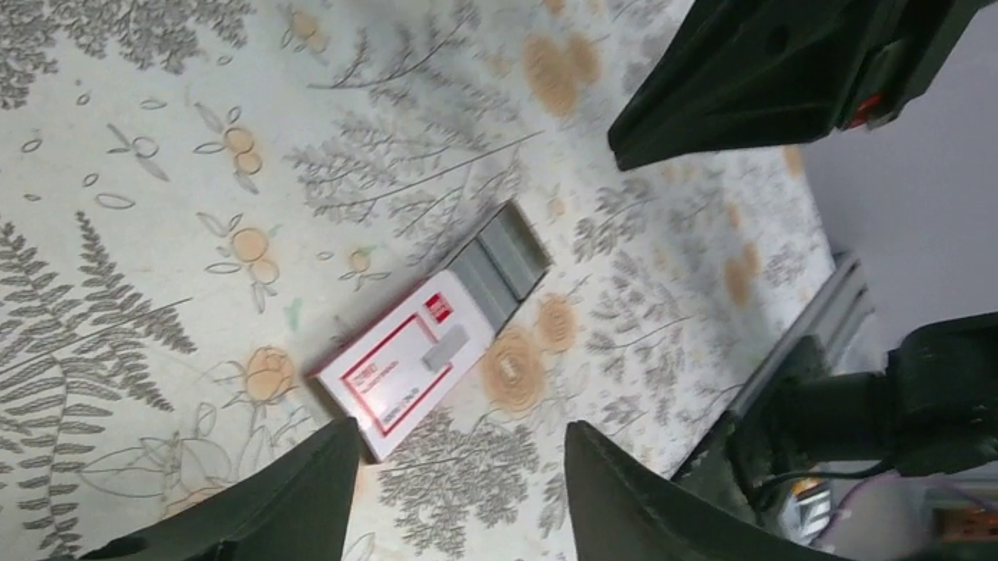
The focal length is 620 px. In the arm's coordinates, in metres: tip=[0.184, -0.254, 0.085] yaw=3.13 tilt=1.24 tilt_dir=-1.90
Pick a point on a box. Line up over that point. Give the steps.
Box: pixel (389, 374)
Spot straight below the gripper: (302, 449)
Error right in the picture: about 0.026 m
Error up in the picture: about 0.027 m
Picture right, in the arm's axes = (cos(yaw), sin(yaw)) = (cos(3.13), sin(3.13)) = (-1.000, 0.012)
Picture up, in the arm's axes = (-sin(yaw), cos(yaw)) = (-0.012, -1.000)
Move = error right * picture right + error up * picture up = 0.026 * (-1.000, 0.012) + 0.027 * (-0.012, -1.000) = (-0.026, -0.027) m
Target = tip + move = (0.184, -0.254) + (-0.026, -0.027) = (0.158, -0.281) m
Distance to move = sqrt((-0.026)^2 + (-0.027)^2) = 0.037 m
Lined up to begin with (within 0.02 m)? 0.037 >= 0.02, so no
